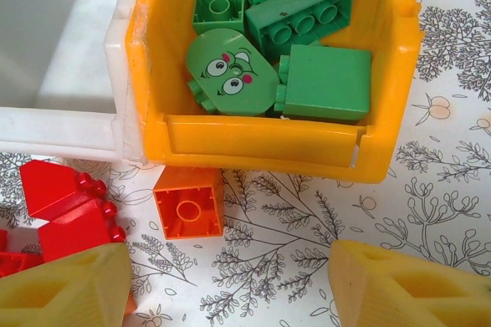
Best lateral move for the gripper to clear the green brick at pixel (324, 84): left.
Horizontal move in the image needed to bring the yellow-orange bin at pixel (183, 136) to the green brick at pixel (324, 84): right.
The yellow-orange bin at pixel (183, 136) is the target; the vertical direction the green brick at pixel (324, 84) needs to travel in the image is down.
